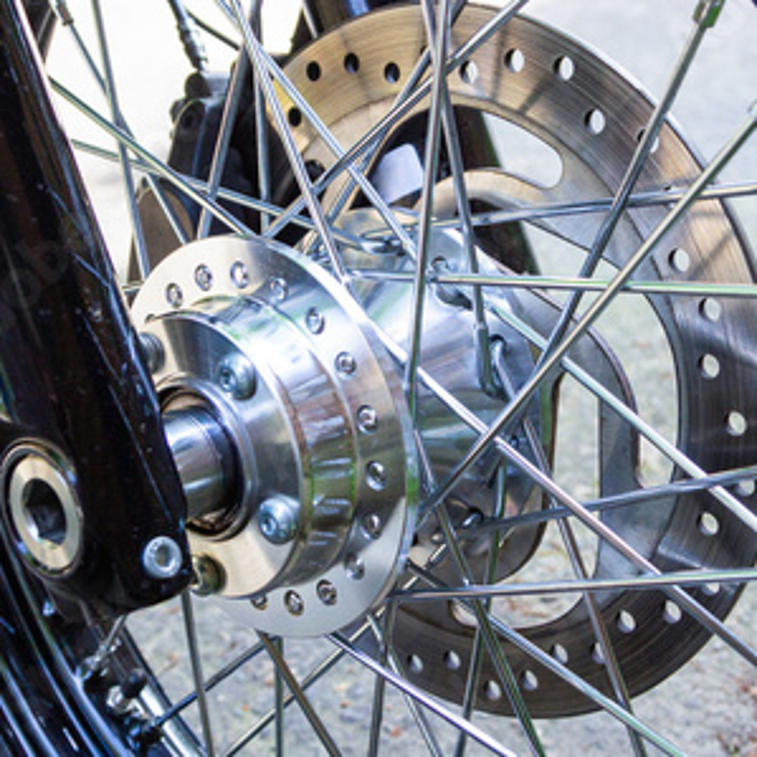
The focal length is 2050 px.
Operator: Need depth of the perforated brake rotor from the camera. Measure in cm. Use a full sentence.
Robot: The distance between the lens and the perforated brake rotor is 90.3 centimetres.
Operator: Check the length of the perforated brake rotor. Measure in cm. Use a full sentence.
Robot: Measured end to end, the perforated brake rotor is approximately 30.5 centimetres.
